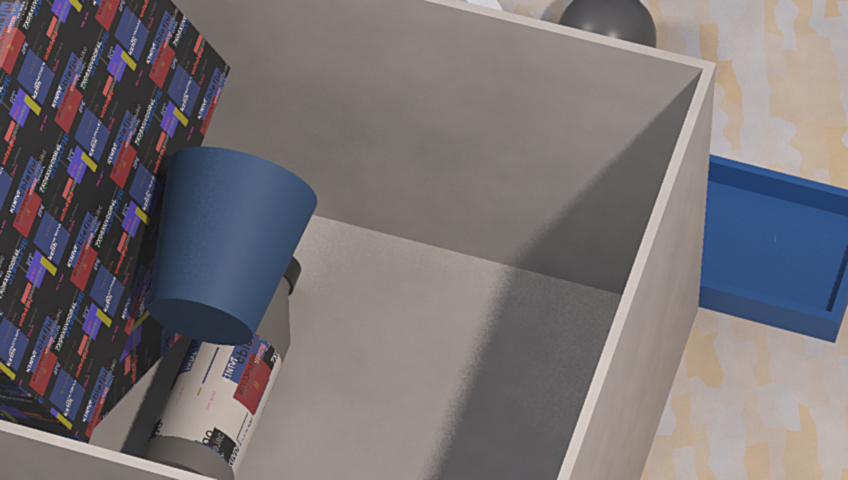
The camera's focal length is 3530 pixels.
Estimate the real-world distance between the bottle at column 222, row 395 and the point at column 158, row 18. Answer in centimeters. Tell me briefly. ~21 centimeters
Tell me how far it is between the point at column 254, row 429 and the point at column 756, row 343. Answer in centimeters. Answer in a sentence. It comes to 28 centimeters.
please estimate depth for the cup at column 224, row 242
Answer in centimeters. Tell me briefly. Close to 170 centimeters.
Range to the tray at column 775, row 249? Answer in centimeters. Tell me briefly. About 193 centimeters.
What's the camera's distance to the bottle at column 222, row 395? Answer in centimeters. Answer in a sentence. The bottle at column 222, row 395 sits about 183 centimeters away.
